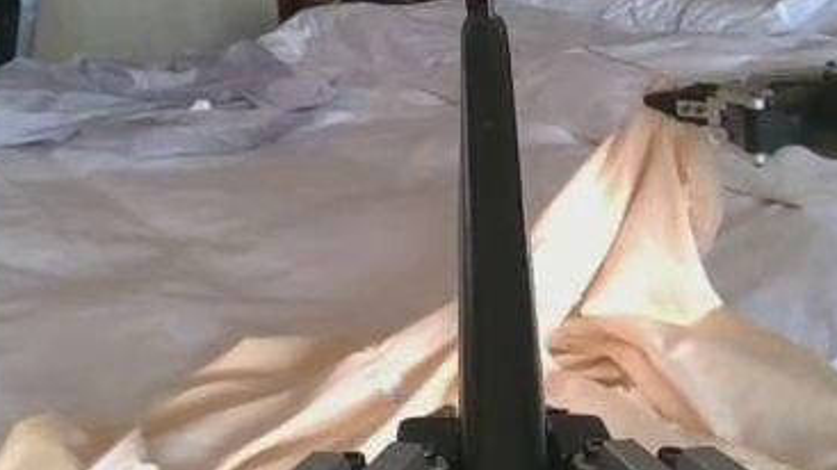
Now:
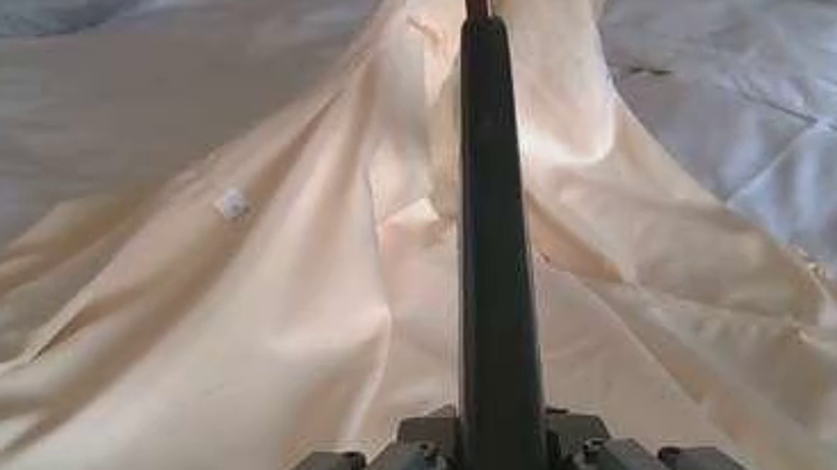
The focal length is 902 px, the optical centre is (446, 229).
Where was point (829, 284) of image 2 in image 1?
out of view
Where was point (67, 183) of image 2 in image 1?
[248, 307]
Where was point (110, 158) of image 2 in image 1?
[284, 283]
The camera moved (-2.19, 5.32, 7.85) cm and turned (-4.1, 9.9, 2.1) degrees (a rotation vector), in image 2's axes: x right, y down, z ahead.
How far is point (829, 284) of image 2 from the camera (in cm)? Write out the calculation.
Match in image 1: out of view, so can't triangulate
Depth by eye: about 48.6 cm
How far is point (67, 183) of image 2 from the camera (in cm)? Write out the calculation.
Match in image 1: (248, 307)
Lens distortion: small
With the camera's turn undone = (248, 307) rotated by (4.1, -9.9, -2.1) degrees = (80, 255)
Parallax in y = 255 - 183 = 72 px
Pixels from centre = 255 - 229 = 26 px
Depth = (focal length * move down - pixels from centre * move ahead) / parallax = (902 * 5.32 - 26 * 7.85) / 72 = (4798.64 - 204.1) / 72 = 4594.54 / 72 = 63.8 cm
